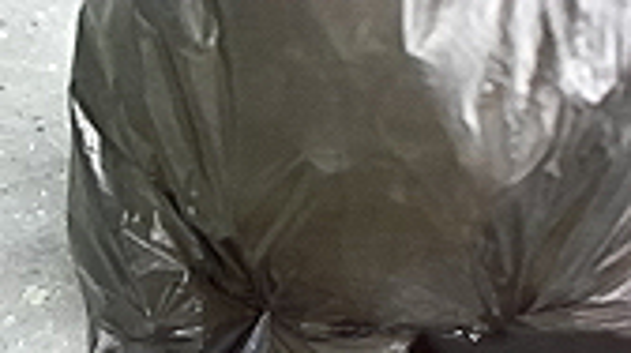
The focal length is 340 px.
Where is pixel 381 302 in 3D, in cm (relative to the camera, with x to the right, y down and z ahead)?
(2.5, 4.7, 12.7)

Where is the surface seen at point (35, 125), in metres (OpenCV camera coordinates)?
(-0.146, -0.027, 0.178)

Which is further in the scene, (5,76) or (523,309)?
(5,76)

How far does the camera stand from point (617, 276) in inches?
5.10

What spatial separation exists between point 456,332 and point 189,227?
11.0 cm

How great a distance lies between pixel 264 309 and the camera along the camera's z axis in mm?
125

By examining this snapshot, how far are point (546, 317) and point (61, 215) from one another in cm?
23.1

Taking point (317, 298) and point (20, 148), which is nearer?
point (317, 298)

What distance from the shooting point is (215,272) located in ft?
0.421

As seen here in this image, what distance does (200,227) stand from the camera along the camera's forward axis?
12.4 centimetres

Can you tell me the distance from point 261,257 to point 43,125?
148 mm

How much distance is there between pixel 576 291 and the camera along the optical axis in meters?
0.129

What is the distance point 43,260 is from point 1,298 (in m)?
0.023

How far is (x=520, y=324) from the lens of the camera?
0.431 feet

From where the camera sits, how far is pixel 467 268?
0.398ft

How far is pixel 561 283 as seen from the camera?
0.128 metres

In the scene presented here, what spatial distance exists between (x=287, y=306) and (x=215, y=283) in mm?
29

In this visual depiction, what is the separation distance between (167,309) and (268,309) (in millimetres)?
43

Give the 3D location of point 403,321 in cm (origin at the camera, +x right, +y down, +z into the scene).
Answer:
(3.4, 5.6, 13.1)

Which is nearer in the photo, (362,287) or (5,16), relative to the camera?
(362,287)

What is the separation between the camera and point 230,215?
0.393ft
